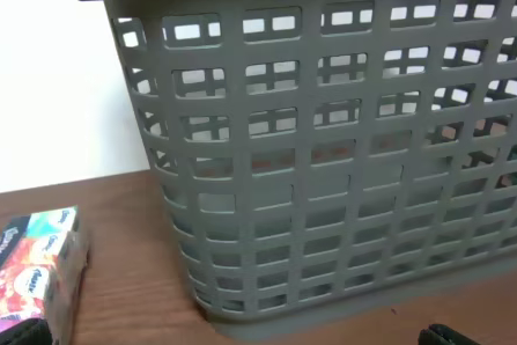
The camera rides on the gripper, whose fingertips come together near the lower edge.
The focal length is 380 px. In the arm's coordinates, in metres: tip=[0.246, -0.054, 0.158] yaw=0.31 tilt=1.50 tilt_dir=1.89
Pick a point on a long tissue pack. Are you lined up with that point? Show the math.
Long tissue pack: at (15, 284)
Spot straight below the gripper: below the picture
Gap right in the picture ≈ -0.181 m
Gap up in the picture ≈ 0.158 m
Picture right, in the arm's axes = (cos(yaw), sin(yaw)) = (cos(0.31), sin(0.31)) = (0.952, 0.305)
Picture up, in the arm's axes = (-sin(yaw), cos(yaw)) = (-0.305, 0.952)
Move = gap right × picture right + gap up × picture up = -0.181 × (0.952, 0.305) + 0.158 × (-0.305, 0.952) = (-0.221, 0.095) m
Target = tip + move = (0.246, -0.054) + (-0.221, 0.095) = (0.025, 0.041) m
Distance to move = √((-0.221)² + 0.095²) = 0.241 m
Lined up (within 0.02 m)? 0.241 ≥ 0.02, so no
